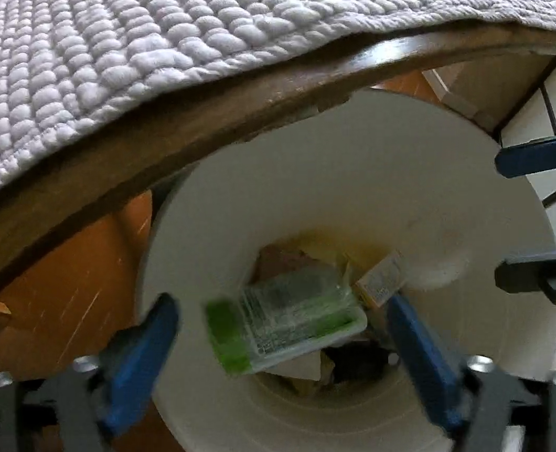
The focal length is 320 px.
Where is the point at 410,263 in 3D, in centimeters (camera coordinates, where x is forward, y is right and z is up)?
(31.6, 13.9, -4.0)

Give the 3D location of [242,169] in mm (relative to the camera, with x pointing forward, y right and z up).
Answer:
(196, -22, 35)

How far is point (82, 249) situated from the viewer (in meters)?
0.865

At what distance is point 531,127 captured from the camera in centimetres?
82.2

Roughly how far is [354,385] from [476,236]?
0.646 feet

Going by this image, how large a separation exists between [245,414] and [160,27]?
230mm

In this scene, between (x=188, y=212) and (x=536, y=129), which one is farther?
(x=536, y=129)

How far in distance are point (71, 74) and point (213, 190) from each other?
113mm

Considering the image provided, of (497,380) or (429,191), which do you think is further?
(429,191)

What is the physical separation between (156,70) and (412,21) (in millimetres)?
102

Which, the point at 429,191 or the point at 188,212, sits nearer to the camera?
the point at 188,212

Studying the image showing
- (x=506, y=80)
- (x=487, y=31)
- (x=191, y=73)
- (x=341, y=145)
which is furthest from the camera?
(x=506, y=80)

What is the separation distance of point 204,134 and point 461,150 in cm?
20.1

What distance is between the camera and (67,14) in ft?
0.324

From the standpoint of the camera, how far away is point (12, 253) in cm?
6.8

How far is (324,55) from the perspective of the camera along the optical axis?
0.098 m

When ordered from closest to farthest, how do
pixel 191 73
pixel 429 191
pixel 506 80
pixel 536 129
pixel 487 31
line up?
pixel 191 73 < pixel 487 31 < pixel 429 191 < pixel 536 129 < pixel 506 80

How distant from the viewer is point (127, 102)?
0.079 meters

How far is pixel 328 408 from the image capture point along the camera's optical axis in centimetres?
27.0

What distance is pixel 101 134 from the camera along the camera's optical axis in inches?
3.19

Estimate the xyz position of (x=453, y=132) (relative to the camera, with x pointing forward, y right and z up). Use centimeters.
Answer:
(19.9, 12.6, 6.7)

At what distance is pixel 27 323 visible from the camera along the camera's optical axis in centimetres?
75.4

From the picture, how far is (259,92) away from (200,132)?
0.022 metres
